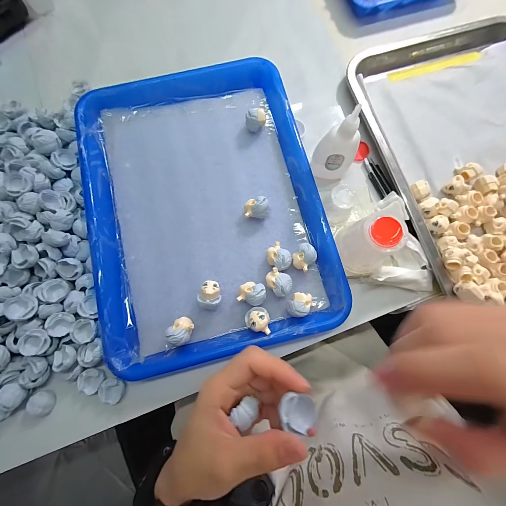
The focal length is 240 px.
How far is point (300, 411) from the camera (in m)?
0.14
